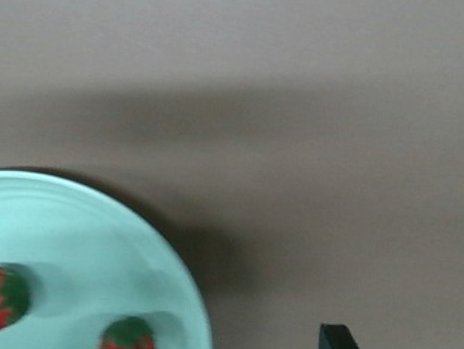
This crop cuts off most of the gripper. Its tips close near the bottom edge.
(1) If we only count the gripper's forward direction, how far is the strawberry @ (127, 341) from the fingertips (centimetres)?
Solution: Approx. 10.9cm.
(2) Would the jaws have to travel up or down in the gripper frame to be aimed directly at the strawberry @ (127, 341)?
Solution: It's down in the gripper's frame.
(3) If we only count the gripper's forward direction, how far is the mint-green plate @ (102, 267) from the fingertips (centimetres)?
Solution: Approx. 12.6cm.
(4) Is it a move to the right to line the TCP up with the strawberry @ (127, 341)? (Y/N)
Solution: N
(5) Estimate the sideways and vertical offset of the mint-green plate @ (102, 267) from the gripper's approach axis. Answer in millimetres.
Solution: Shift 39mm left and 23mm down.
